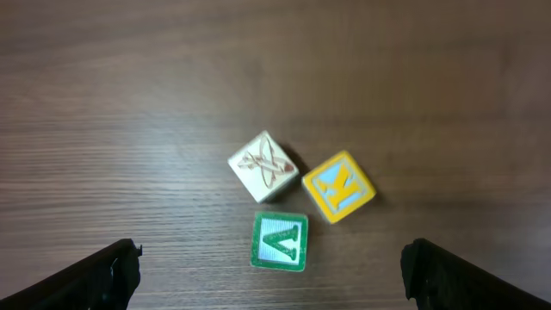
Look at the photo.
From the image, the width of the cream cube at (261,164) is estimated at 1.1in.
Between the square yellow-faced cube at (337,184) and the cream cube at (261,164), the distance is 1.7in.
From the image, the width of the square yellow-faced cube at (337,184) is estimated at 1.2in.
